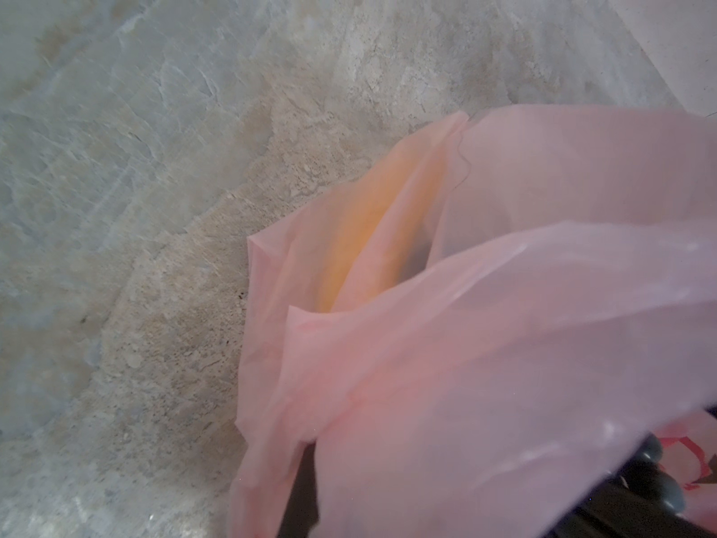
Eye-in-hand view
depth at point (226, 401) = 11.4 centimetres.
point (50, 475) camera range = 8.4 centimetres.
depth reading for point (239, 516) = 10.8 centimetres.
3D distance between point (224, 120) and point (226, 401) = 11.1 centimetres.
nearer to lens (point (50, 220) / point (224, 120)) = Point (50, 220).
